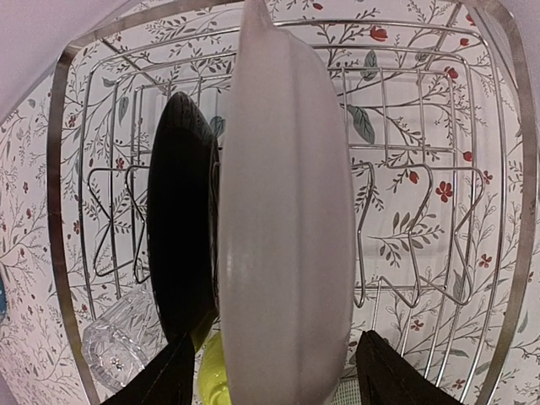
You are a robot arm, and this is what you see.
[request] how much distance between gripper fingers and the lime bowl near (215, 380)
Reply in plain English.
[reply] Measured at the fingertips, my distance to the lime bowl near (215, 380) is 13.8 cm.
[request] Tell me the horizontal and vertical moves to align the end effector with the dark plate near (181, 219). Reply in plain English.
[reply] Lining the jaws up with the dark plate near (181, 219) requires a translation of 3.6 cm left and 3.5 cm up.
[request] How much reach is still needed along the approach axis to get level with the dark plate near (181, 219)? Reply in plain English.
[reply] To be level with the dark plate near (181, 219), the gripper must still advance 3.2 cm.
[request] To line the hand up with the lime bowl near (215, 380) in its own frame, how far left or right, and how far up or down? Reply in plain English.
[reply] The in-plane displacement from the gripper axis to the lime bowl near (215, 380) amounts to 4.5 cm left and 12.0 cm down.
